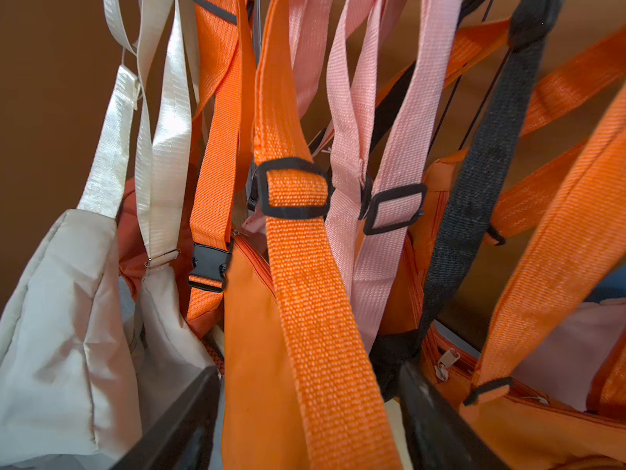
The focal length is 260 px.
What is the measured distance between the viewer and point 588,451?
207mm

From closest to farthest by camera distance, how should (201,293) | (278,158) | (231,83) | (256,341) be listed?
1. (278,158)
2. (231,83)
3. (256,341)
4. (201,293)

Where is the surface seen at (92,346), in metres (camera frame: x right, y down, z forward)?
(-0.190, 0.090, 0.227)

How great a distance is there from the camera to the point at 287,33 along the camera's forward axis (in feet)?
0.381

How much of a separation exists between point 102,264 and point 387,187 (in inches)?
10.35

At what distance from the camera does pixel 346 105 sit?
0.142 m

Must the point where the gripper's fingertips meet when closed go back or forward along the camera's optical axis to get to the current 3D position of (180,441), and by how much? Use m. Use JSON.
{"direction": "back", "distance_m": 0.028}

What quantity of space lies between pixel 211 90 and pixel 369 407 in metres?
0.236

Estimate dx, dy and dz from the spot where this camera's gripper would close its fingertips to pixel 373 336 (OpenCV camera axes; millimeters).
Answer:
(52, 32, 132)

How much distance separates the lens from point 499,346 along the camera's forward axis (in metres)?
0.150

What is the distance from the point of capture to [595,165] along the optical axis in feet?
0.346

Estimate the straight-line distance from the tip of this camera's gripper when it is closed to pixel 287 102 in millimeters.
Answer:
104

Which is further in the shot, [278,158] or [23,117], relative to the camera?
[23,117]

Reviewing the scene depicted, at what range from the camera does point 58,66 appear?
0.324 meters

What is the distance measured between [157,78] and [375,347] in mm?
284

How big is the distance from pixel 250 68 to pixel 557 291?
234 millimetres

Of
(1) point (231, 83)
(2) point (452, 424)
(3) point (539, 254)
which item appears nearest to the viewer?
(2) point (452, 424)

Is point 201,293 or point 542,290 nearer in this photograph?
point 542,290

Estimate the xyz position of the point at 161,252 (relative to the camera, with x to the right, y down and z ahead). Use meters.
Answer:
(-0.172, 0.018, 0.296)

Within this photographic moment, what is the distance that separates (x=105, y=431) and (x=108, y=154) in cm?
22.4

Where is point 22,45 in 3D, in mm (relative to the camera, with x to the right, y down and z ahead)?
(-335, -204, 294)

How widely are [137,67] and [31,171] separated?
295 millimetres

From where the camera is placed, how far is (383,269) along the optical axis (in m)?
0.194

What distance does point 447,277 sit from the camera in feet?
0.569

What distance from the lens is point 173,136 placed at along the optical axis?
0.746 ft

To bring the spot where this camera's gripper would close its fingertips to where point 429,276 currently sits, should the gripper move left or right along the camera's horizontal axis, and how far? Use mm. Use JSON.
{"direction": "right", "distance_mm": 78}

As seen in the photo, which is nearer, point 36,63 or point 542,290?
point 542,290
